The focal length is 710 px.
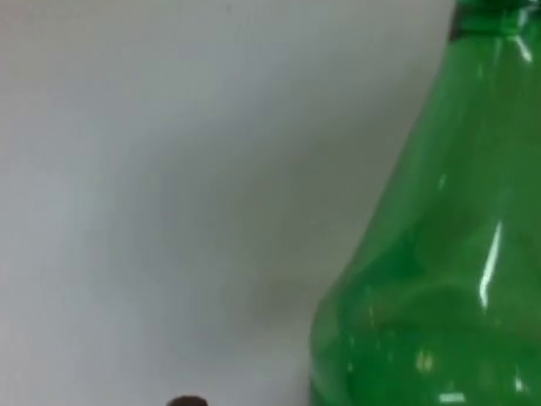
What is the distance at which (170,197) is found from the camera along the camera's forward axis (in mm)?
145

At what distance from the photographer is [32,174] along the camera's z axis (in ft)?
0.466

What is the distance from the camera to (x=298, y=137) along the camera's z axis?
0.146 meters

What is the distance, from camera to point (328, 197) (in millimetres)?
148

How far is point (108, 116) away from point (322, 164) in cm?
4.4

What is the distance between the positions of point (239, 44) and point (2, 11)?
0.148 ft

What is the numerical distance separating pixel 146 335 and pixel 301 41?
68 millimetres

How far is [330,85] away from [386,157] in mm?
19

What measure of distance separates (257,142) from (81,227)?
0.131ft

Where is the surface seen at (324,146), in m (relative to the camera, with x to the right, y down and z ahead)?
(0.011, -0.011, 0.146)

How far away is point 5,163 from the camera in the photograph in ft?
0.463

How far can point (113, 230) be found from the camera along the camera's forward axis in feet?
0.477

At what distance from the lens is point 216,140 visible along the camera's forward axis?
0.144m

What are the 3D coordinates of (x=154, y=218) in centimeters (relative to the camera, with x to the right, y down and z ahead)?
(-2.4, 0.3, 14.6)

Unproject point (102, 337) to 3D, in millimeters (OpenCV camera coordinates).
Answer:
(-36, 29, 149)

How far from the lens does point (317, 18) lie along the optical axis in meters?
0.142

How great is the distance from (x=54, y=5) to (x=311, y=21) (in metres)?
0.049

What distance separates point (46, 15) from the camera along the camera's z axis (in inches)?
5.39
